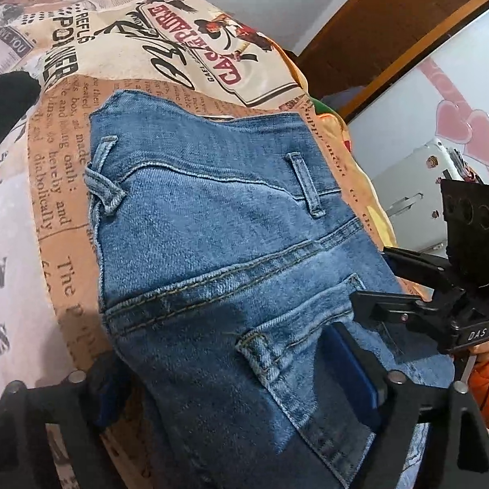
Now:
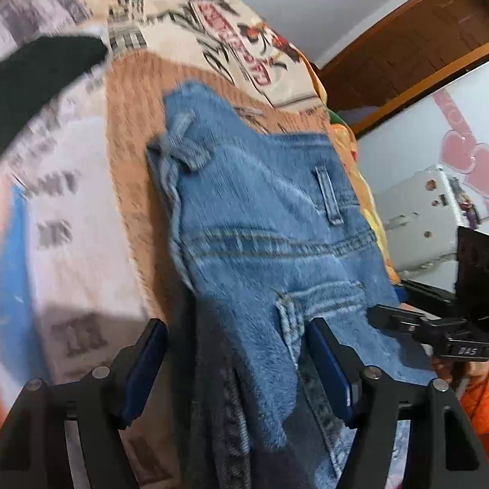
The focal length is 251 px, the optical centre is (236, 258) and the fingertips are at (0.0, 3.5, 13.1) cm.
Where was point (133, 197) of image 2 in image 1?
[64, 277]
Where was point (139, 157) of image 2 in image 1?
[70, 219]
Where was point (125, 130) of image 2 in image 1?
[51, 185]
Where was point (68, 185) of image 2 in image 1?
out of view
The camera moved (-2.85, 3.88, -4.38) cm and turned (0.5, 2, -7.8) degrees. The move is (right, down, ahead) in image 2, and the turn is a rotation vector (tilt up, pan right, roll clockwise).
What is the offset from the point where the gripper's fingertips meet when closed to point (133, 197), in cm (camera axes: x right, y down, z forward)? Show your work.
Match in image 1: (64, 277)
Lens distortion: too large to triangulate
Depth by eye: about 15.2 cm
Right of the camera: about -6.8 cm
Down from the camera: about -4.1 cm
Offset = (right, down, depth) - fingertips = (-6.8, -4.1, 15.2) - (0.0, 3.5, 13.1) = (-6.8, -7.6, 2.1) cm
Between the fingers? no
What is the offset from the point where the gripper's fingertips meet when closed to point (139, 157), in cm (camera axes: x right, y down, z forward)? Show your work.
Match in image 1: (70, 219)
Lens distortion: too large to triangulate
Depth by eye: about 16.6 cm
Right of the camera: about -7.2 cm
Down from the camera: about -7.5 cm
Offset = (right, down, depth) - fingertips = (-7.2, -7.5, 16.6) - (0.0, 3.5, 13.1) = (-7.2, -11.0, 3.5) cm
Between the fingers? no
